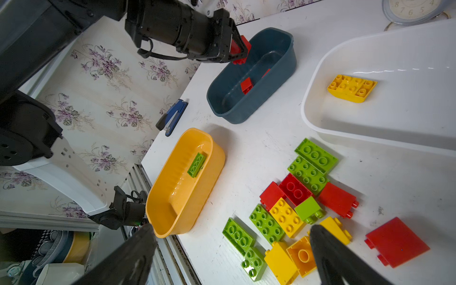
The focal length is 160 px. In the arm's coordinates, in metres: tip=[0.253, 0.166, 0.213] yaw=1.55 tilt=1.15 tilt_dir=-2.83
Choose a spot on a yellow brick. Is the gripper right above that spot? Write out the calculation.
Yellow brick: at (277, 259)
Where the gripper would land: (304, 241)
Error right in the picture ≈ -0.044 m
Error up in the picture ≈ -0.018 m
Picture right, in the arm's axes = (cos(yaw), sin(yaw)) = (cos(1.55), sin(1.55)) = (0.021, 1.000)
Picture up, in the arm's axes = (-sin(yaw), cos(yaw)) = (-1.000, 0.021)
Move = error right * picture right + error up * picture up = -0.044 * (0.021, 1.000) + (-0.018) * (-1.000, 0.021) = (0.017, -0.044) m
New position = tip + move = (0.253, 0.166) + (0.017, -0.044) = (0.270, 0.122) m
Length of the move = sqrt(0.017^2 + (-0.044)^2) = 0.047 m
Lined up (within 0.02 m)? 0.047 >= 0.02, so no
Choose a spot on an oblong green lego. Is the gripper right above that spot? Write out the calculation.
Oblong green lego: at (262, 219)
Where the gripper would land: (304, 241)
Error right in the picture ≈ -0.072 m
Error up in the picture ≈ 0.037 m
Picture right, in the arm's axes = (cos(yaw), sin(yaw)) = (cos(1.55), sin(1.55)) = (0.021, 1.000)
Picture up, in the arm's axes = (-sin(yaw), cos(yaw)) = (-1.000, 0.021)
Move = error right * picture right + error up * picture up = -0.072 * (0.021, 1.000) + 0.037 * (-1.000, 0.021) = (-0.039, -0.071) m
New position = tip + move = (0.253, 0.166) + (-0.039, -0.071) = (0.214, 0.095) m
Length of the move = sqrt((-0.039)^2 + (-0.071)^2) = 0.081 m
Lined up (within 0.02 m)? 0.081 >= 0.02, so no
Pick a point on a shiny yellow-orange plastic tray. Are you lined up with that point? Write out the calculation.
Shiny yellow-orange plastic tray: at (179, 193)
Where the gripper would land: (304, 241)
Error right in the picture ≈ -0.333 m
Error up in the picture ≈ 0.127 m
Picture right, in the arm's axes = (cos(yaw), sin(yaw)) = (cos(1.55), sin(1.55)) = (0.021, 1.000)
Picture up, in the arm's axes = (-sin(yaw), cos(yaw)) = (-1.000, 0.021)
Move = error right * picture right + error up * picture up = -0.333 * (0.021, 1.000) + 0.127 * (-1.000, 0.021) = (-0.134, -0.330) m
New position = tip + move = (0.253, 0.166) + (-0.134, -0.330) = (0.119, -0.164) m
Length of the move = sqrt((-0.134)^2 + (-0.330)^2) = 0.356 m
Lined up (within 0.02 m)? 0.356 >= 0.02, so no
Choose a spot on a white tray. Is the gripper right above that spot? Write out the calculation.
White tray: at (406, 115)
Where the gripper would land: (304, 241)
Error right in the picture ≈ 0.167 m
Error up in the picture ≈ 0.143 m
Picture right, in the arm's axes = (cos(yaw), sin(yaw)) = (cos(1.55), sin(1.55)) = (0.021, 1.000)
Picture up, in the arm's axes = (-sin(yaw), cos(yaw)) = (-1.000, 0.021)
Move = error right * picture right + error up * picture up = 0.167 * (0.021, 1.000) + 0.143 * (-1.000, 0.021) = (-0.139, 0.170) m
New position = tip + move = (0.253, 0.166) + (-0.139, 0.170) = (0.114, 0.336) m
Length of the move = sqrt((-0.139)^2 + 0.170^2) = 0.220 m
Lined up (within 0.02 m)? 0.220 >= 0.02, so no
